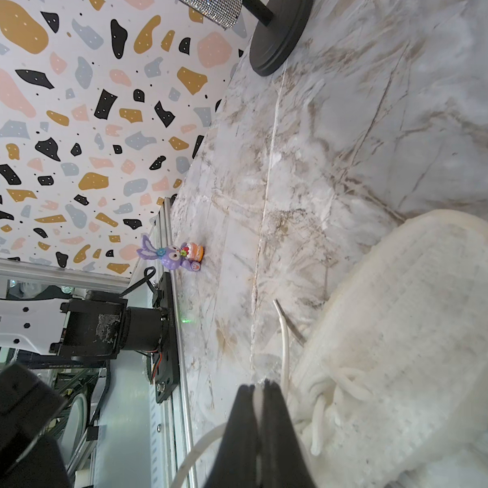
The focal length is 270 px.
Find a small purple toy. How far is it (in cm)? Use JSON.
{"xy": [186, 256], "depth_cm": 40.7}
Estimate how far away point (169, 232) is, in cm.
57.9
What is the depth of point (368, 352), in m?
0.138
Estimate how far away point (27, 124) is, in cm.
49.8
